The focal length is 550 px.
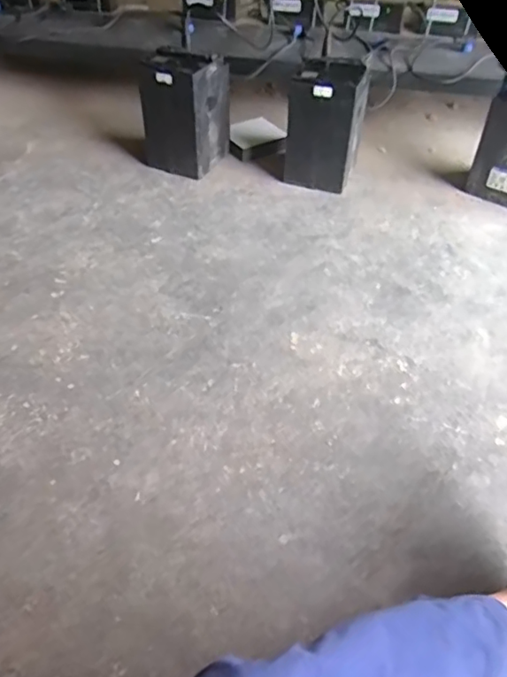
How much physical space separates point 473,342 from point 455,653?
0.617 meters

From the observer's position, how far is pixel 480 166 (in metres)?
1.298

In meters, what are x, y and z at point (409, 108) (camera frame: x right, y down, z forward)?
(0.464, -0.685, 1.647)

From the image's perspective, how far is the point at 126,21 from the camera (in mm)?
1655

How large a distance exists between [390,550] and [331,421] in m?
0.217

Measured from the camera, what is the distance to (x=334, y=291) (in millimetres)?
1100

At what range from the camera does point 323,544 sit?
2.429ft

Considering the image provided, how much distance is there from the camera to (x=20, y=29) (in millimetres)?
1615

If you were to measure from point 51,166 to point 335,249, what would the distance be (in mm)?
776

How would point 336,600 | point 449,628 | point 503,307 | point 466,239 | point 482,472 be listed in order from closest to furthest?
point 449,628 → point 336,600 → point 482,472 → point 503,307 → point 466,239

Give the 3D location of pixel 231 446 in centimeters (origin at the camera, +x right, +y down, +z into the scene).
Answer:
(-3.4, 16.5, 84.5)

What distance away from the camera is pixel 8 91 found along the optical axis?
5.459ft

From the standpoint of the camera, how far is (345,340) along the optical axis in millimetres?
1011

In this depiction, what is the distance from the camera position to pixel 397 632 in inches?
19.35

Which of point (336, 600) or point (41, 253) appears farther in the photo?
point (41, 253)

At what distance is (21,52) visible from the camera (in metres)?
1.627

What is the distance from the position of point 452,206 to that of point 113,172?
833 millimetres

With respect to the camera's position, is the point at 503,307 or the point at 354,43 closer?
the point at 503,307

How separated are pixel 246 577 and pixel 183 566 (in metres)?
0.082

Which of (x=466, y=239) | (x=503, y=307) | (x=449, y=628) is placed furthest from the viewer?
(x=466, y=239)

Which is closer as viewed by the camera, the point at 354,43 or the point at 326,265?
the point at 326,265

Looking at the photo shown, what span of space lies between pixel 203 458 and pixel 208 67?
91.1 centimetres

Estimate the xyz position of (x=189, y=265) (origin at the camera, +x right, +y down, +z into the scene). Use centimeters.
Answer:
(-13.4, -15.4, 116.0)
